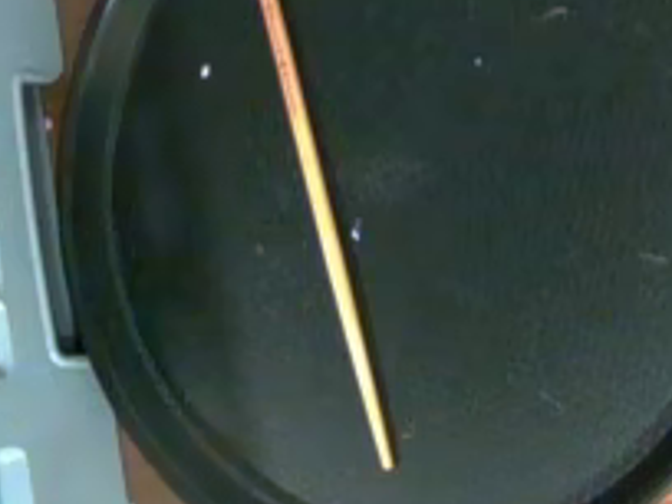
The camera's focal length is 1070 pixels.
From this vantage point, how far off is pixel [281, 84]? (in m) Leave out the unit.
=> 0.511
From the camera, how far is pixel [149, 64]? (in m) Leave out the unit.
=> 0.555
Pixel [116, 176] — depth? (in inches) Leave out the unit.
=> 22.3
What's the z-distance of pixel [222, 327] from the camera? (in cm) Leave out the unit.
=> 53.4
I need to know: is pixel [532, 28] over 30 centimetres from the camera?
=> yes
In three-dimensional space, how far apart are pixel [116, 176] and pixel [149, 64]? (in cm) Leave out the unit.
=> 6.1
